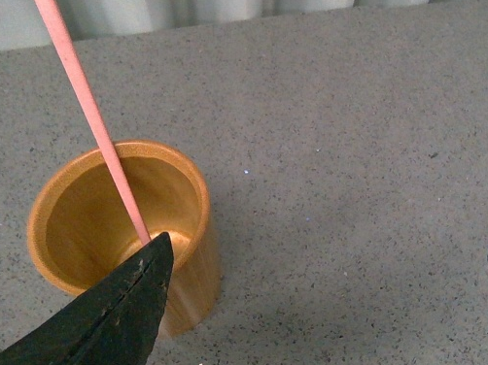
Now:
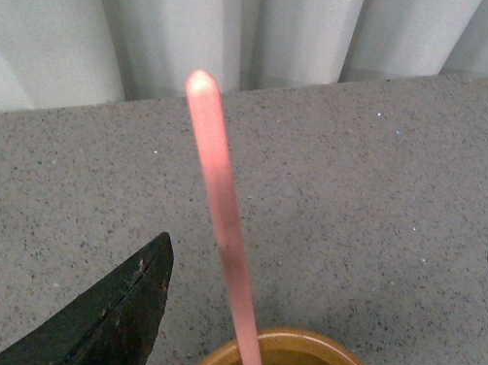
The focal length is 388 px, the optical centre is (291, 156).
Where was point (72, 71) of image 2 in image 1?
[14, 14]
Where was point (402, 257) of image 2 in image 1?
[298, 147]
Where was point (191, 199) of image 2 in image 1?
[122, 112]
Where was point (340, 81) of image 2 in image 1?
[261, 17]
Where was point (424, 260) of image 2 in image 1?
[316, 149]
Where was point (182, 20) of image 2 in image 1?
out of view
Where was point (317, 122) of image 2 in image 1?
[234, 50]
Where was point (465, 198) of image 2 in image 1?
[358, 103]
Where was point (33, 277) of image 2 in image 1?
out of view
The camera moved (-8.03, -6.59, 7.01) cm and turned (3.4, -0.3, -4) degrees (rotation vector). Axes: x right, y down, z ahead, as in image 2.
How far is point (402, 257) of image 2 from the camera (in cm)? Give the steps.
Same point in image 1: (298, 147)
Lens distortion: small
Without the rotation = (298, 147) rotated by (-3.4, 0.3, 4) degrees = (300, 171)
Shift in x = 300 − 402 = -102 px
Pixels from centre = 300 − 291 = 9 px
Depth = (focal length × move right − pixels from centre × move ahead) ÷ shift = (388 × (-8.03) − 9 × 7.01) ÷ (-102) = (-3115.64 − 63.09) ÷ (-102) = -3178.73 ÷ (-102) = 31.2 cm
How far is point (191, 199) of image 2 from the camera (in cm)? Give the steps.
Same point in image 1: (122, 112)
Lens distortion: small
Without the rotation = (122, 112) rotated by (-3.4, 0.3, 4) degrees = (128, 124)
Shift in y = 124 − 199 = -75 px
Pixels from centre = 124 − 156 = -32 px
Depth = (focal length × move down − pixels from centre × move ahead) ÷ shift = (388 × (-6.59) − (-32) × 7.01) ÷ (-75) = (-2556.92 − (-224.32)) ÷ (-75) = -2332.6 ÷ (-75) = 31.1 cm
